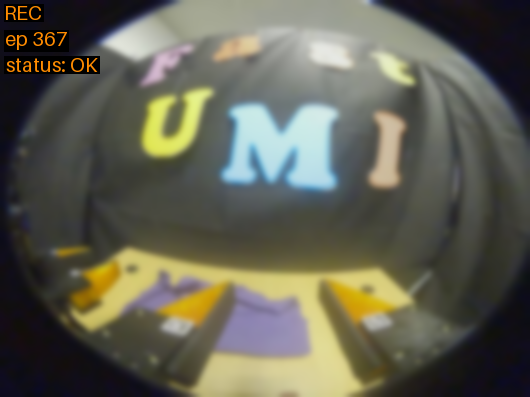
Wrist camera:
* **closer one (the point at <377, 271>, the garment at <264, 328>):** The garment at <264, 328>.
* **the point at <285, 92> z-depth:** 484 millimetres.
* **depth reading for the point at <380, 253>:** 532 millimetres.
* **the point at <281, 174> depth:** 504 millimetres.
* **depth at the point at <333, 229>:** 526 millimetres.
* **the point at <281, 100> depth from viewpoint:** 488 millimetres.
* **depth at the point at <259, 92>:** 492 millimetres.
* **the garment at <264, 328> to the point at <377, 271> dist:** 498 millimetres.
